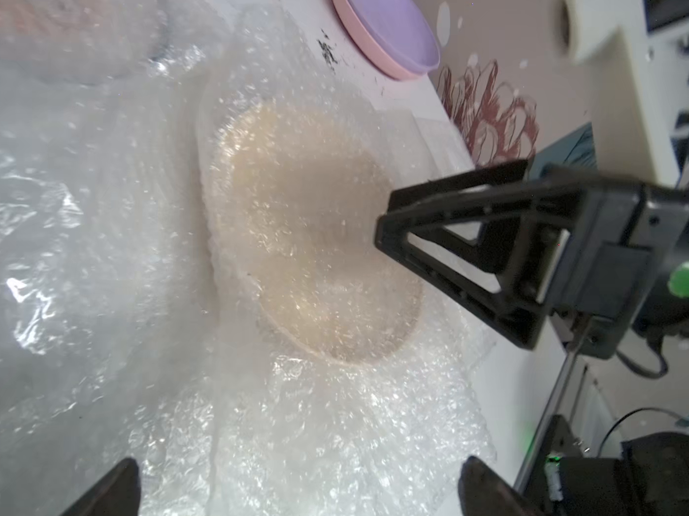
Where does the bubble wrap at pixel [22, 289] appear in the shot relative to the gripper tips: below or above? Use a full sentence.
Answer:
The bubble wrap at pixel [22, 289] appears above the gripper tips in the shot.
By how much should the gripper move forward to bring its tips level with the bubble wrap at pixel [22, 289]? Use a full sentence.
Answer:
Measured along the approach axis, the fingertips are short of the bubble wrap at pixel [22, 289] by 7.1 centimetres.
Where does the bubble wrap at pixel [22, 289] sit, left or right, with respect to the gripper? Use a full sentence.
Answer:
Horizontally, the bubble wrap at pixel [22, 289] is offset from the gripper to the left.
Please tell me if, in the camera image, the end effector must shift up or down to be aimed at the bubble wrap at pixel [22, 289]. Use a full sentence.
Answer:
Pointing the TCP at the bubble wrap at pixel [22, 289] means moving it in the image up.
